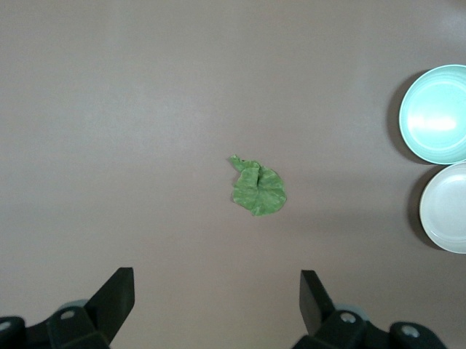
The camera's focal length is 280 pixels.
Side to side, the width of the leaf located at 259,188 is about 10.4 cm.
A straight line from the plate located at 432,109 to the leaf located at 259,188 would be 39.7 cm long.
